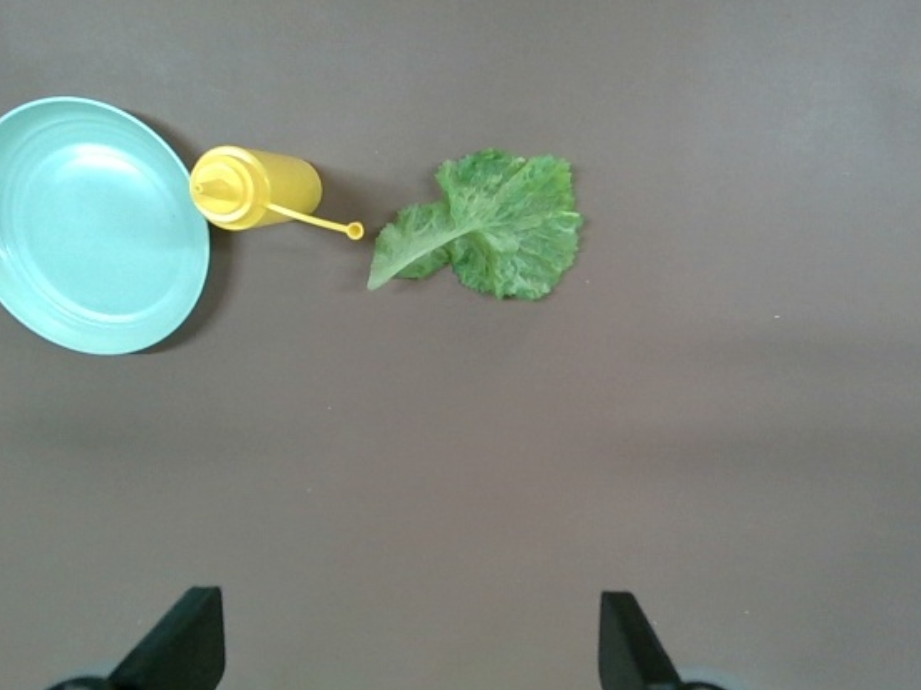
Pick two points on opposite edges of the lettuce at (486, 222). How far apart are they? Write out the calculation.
Actual span ≈ 14.0 cm
Edge pixels: (398, 216), (578, 230)
Span in pixels = √((578 − 398)² + (230 − 216)²) = 181 px
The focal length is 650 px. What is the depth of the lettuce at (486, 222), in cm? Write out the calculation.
Depth = focal length × actual span / span in pixels = 650 × 14.0 / 181 = 50.3 cm
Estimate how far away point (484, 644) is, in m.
0.625
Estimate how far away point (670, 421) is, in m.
0.550
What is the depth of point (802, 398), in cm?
53.9
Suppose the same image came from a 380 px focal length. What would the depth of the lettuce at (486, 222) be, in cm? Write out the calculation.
Depth = focal length × actual span / span in pixels = 380 × 14.0 / 181 = 29.4 cm
